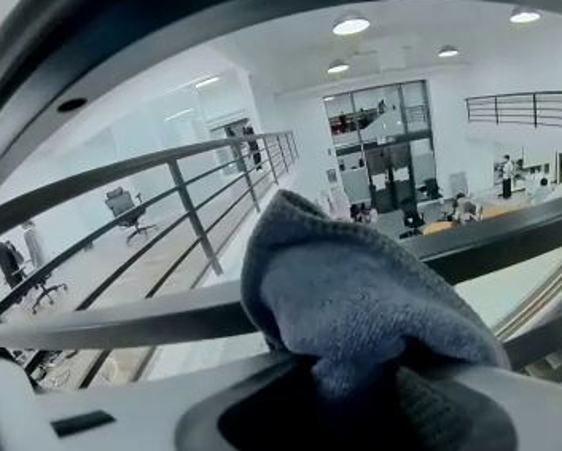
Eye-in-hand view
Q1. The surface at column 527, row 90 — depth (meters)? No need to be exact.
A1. Depth: 3.3 m.

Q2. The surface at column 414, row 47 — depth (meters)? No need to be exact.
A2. Depth: 4.9 m.

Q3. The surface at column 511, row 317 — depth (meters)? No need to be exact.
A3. Depth: 1.9 m.

